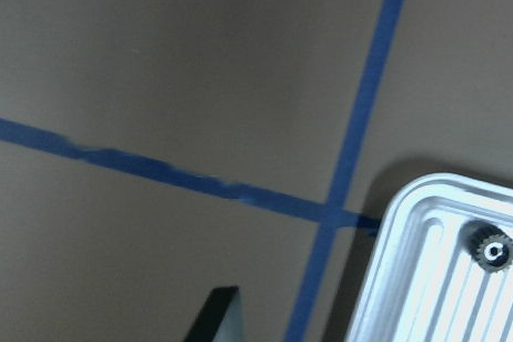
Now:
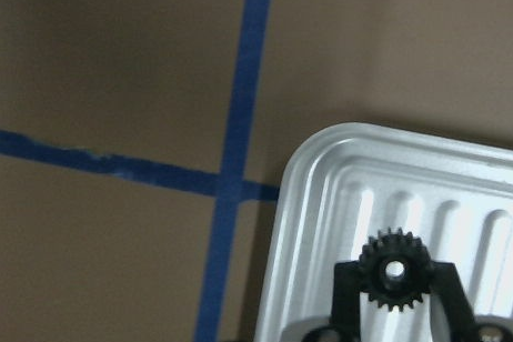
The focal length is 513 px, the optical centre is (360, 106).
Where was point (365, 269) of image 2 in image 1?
moved
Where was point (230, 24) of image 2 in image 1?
[347, 87]
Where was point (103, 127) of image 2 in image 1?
[234, 160]
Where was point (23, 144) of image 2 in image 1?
[164, 170]
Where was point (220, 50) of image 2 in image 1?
[337, 106]
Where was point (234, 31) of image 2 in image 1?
[350, 92]
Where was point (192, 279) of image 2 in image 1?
[293, 288]
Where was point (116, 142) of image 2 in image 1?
[243, 174]
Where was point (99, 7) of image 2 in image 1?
[242, 64]
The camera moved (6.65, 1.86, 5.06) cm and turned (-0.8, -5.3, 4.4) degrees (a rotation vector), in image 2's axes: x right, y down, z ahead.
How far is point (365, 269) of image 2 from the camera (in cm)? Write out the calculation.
In image 1: it moved, so can't triangulate
Estimated depth ~ 14.7 cm
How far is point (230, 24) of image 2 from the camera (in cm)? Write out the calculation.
In image 1: (347, 87)
Lens distortion: small
With the camera's turn undone = (347, 87) rotated by (0.8, 5.3, -4.4) degrees = (393, 79)
Shift in x = 393 - 230 = 163 px
Pixels from centre = 393 - 360 = 33 px
Depth = (focal length * move right - pixels from centre * move ahead) / shift = (513 * 6.65 - 33 * 5.06) / 163 = (3411.45 - 166.98) / 163 = 3244.47 / 163 = 19.9 cm
